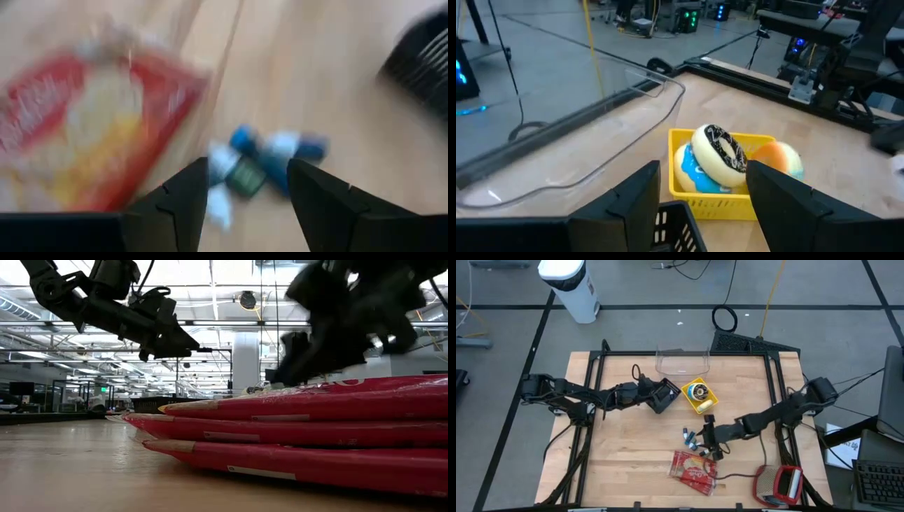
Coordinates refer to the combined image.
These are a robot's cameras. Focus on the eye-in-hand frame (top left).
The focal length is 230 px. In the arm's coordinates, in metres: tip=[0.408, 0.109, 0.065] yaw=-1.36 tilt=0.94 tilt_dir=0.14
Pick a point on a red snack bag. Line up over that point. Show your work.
Red snack bag: at (77, 126)
Spot straight below the gripper: (232, 196)
Offset right in the picture ≈ -0.098 m
Offset up in the picture ≈ 0.030 m
Picture right, in the arm's axes = (cos(yaw), sin(yaw)) = (cos(-1.36), sin(-1.36)) = (0.209, -0.978)
Picture up, in the arm's axes = (-sin(yaw), cos(yaw)) = (0.978, 0.209)
Move = offset right * picture right + offset up * picture up = -0.098 * (0.209, -0.978) + 0.030 * (0.978, 0.209) = (0.009, 0.102) m
Target = tip + move = (0.408, 0.109) + (0.009, 0.102) = (0.417, 0.211) m
Distance to move = sqrt(0.009^2 + 0.102^2) = 0.102 m
Lined up already (within 0.02 m)? 0.102 >= 0.02, so no
